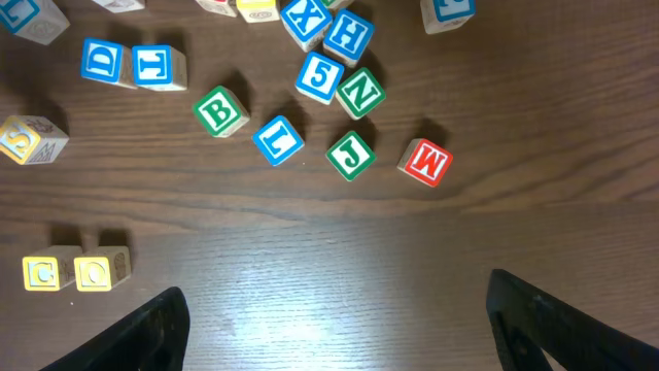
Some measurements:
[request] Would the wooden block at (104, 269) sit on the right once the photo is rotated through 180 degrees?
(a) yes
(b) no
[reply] a
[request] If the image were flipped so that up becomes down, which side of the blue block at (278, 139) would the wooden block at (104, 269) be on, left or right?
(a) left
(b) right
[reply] a
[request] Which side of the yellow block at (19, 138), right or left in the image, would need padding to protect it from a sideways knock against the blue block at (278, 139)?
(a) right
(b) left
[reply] a
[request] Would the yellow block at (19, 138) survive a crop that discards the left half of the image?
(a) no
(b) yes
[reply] a
